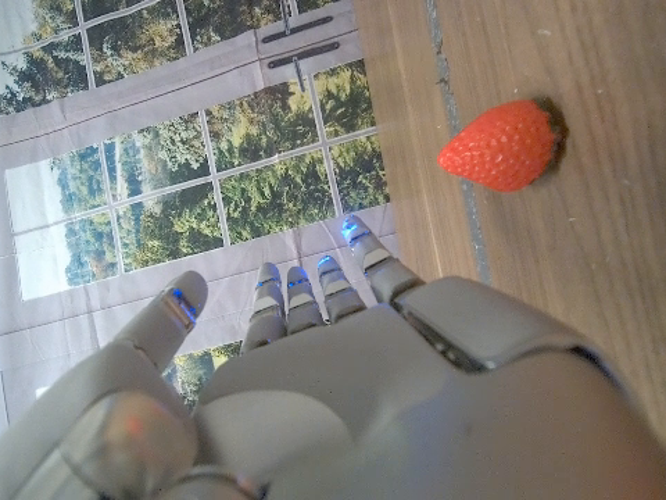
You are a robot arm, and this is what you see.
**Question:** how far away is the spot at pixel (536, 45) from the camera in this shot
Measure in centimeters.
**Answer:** 16.8 cm

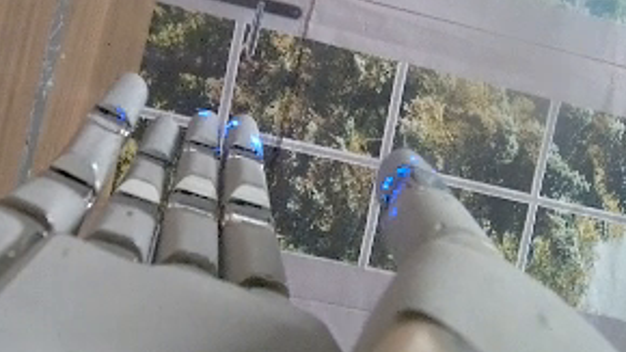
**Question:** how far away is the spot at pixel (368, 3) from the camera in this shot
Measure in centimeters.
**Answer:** 55.9 cm

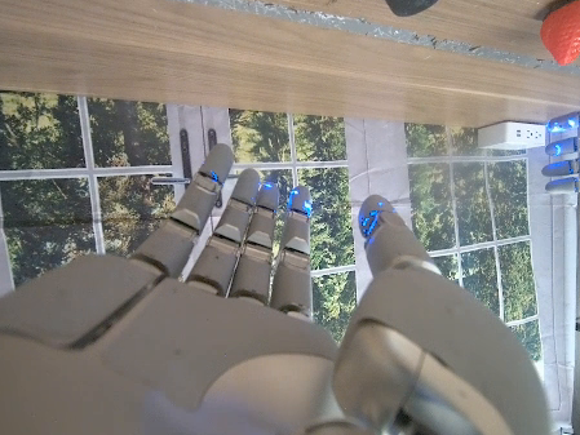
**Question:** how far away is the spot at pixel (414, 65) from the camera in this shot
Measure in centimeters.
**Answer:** 37.5 cm

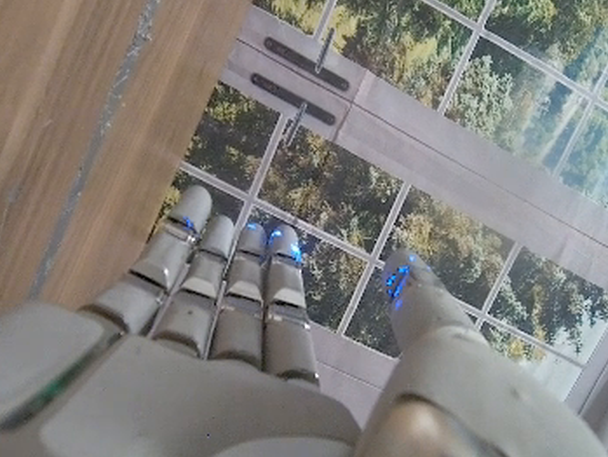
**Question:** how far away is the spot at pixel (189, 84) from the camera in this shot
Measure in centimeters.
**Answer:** 43.0 cm

